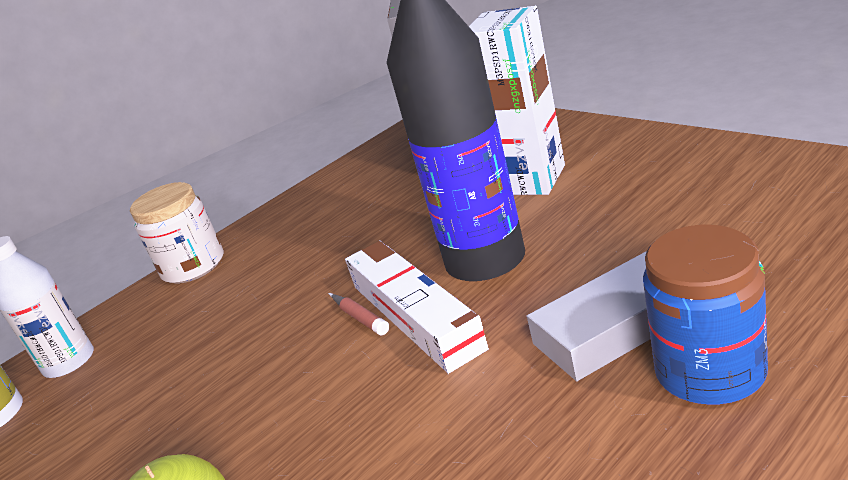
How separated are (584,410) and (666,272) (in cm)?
13.7

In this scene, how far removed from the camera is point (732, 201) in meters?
0.810

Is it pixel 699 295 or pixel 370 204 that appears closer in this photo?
pixel 699 295

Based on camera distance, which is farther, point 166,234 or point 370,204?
point 370,204

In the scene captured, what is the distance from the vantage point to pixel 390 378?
27.87 inches

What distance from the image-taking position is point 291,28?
311.5 cm

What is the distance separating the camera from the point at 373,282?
2.547 ft

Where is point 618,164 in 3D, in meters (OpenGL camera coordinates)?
(0.233, 0.090, -0.937)

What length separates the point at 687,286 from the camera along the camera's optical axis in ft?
1.754

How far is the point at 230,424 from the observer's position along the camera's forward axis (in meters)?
0.710

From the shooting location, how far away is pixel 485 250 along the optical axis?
2.571 feet

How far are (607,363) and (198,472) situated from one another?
0.334 m

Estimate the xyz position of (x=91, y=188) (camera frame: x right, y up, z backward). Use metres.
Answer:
(-1.235, 0.191, -2.910)

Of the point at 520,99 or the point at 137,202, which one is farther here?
the point at 137,202

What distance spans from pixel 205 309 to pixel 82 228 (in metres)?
2.139

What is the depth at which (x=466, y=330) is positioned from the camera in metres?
0.686

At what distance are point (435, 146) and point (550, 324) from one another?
0.197 meters
